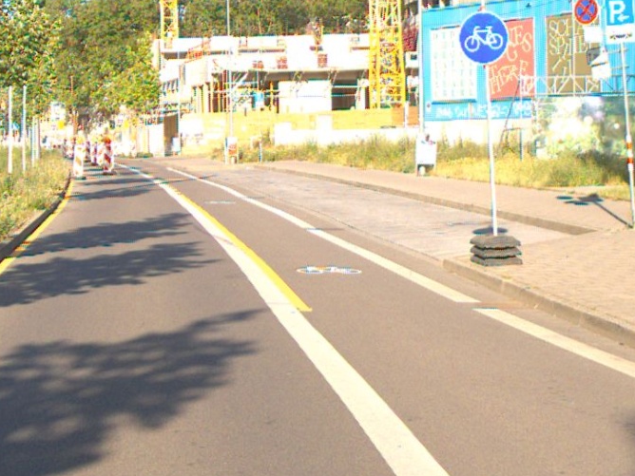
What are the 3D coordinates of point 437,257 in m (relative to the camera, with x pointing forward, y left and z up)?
(20.03, -1.53, -0.23)

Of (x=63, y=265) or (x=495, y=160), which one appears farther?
(x=495, y=160)

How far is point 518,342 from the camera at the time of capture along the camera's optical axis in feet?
38.8

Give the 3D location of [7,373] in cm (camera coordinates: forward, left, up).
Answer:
(987, 201, -84)

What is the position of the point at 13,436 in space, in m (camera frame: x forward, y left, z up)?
(7.81, 1.55, -0.97)

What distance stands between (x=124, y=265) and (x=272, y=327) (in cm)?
611

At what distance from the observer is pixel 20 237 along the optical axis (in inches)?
895

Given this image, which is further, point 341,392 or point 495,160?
point 495,160

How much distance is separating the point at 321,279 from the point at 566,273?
8.54 feet

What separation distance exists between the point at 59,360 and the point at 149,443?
2853 millimetres

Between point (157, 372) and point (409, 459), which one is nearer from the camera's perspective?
point (409, 459)

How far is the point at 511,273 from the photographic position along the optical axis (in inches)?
650

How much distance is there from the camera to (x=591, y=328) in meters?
12.9

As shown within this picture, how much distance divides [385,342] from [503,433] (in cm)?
348

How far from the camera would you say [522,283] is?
15.9 meters

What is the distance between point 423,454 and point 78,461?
170 cm

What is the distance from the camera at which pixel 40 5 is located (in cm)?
4209

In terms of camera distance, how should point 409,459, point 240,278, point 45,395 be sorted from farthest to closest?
point 240,278
point 45,395
point 409,459

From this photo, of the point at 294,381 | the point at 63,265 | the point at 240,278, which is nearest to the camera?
the point at 294,381

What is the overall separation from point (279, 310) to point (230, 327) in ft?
4.98

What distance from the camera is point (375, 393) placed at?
933 centimetres

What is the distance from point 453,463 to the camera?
293 inches

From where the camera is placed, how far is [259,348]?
11.3 meters
